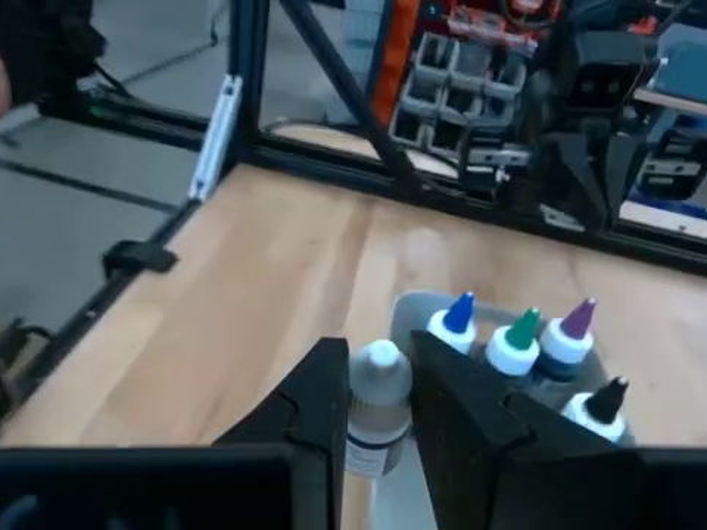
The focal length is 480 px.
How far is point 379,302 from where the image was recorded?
441 millimetres

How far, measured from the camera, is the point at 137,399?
0.309m

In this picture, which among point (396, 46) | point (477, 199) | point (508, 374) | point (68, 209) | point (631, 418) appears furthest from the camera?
point (396, 46)

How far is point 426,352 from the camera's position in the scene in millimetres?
93

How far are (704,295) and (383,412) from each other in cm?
61.5

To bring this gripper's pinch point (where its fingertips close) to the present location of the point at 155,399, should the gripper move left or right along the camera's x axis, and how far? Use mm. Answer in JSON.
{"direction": "left", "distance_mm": 139}

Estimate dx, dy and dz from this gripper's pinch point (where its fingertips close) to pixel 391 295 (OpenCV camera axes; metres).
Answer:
(0.030, 0.010, 0.345)

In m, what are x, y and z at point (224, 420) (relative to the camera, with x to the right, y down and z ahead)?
(-0.086, 0.103, 0.311)

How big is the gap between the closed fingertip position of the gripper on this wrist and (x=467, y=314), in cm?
17.5

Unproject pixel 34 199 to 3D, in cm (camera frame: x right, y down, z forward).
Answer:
(-128.0, -26.3, 183.0)

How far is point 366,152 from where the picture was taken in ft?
2.176

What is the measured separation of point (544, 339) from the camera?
0.295 metres

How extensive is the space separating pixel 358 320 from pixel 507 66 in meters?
1.947

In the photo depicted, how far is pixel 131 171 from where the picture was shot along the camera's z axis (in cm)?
214.1

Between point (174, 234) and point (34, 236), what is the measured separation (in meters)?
1.543

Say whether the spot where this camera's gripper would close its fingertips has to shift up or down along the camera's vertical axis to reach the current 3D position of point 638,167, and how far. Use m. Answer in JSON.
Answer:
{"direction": "up", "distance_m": 0.092}

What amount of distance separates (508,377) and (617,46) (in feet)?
0.825

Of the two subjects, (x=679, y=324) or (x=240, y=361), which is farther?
(x=679, y=324)

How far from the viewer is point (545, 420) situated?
6.6 centimetres

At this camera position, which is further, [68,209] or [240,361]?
[68,209]

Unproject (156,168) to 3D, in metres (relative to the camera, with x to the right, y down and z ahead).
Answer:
(-0.934, -0.457, 2.204)

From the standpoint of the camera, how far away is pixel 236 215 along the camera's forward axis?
0.512m

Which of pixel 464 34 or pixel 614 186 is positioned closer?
pixel 614 186

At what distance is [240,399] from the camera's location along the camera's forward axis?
0.327 m

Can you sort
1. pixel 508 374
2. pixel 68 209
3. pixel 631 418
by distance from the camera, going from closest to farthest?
pixel 508 374, pixel 631 418, pixel 68 209

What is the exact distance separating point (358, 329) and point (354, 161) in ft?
0.978

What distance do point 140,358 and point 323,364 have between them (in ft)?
0.974
